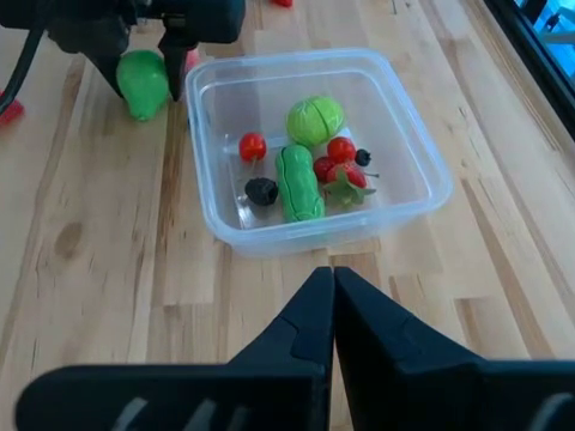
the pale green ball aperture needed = 2.0 inches
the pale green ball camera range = 13.1 inches
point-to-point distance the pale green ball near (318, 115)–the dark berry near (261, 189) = 3.2 inches
